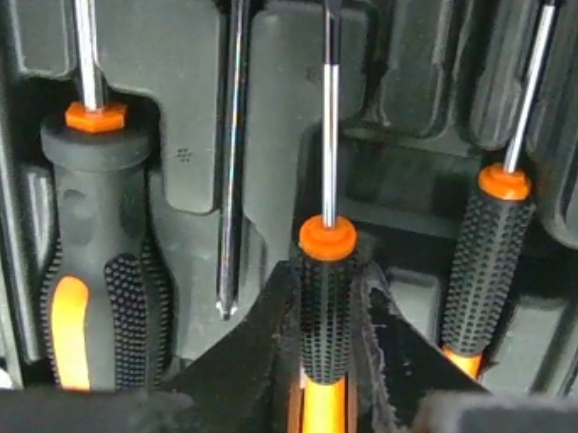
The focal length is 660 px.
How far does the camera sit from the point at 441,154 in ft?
0.454

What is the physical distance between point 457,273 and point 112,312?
85 mm

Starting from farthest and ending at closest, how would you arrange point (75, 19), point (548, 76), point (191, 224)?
point (191, 224) → point (75, 19) → point (548, 76)

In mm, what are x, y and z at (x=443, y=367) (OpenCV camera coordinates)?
(20, 20, 86)

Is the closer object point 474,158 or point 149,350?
point 474,158

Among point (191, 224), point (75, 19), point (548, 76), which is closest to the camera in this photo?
point (548, 76)

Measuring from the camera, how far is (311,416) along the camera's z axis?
0.156m

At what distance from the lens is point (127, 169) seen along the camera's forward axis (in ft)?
0.509

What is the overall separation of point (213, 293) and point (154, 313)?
1.6 cm

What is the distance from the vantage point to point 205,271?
17.5 centimetres

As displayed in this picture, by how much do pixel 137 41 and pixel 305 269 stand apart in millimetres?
59

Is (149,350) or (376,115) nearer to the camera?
(376,115)

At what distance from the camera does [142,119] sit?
6.09 inches

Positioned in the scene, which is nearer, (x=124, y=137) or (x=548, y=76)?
(x=548, y=76)

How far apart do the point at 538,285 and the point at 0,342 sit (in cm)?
14.3

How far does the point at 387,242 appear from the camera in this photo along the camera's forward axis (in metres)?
0.151

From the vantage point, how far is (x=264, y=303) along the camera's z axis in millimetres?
116

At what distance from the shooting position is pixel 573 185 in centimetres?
11.9

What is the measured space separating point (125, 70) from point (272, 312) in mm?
66

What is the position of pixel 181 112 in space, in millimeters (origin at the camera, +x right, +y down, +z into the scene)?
(-23, -23, 144)

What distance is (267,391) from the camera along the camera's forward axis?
0.265 feet

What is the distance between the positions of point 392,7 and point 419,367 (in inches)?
2.75

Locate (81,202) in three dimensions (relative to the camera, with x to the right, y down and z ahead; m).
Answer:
(-0.048, -0.003, 0.158)
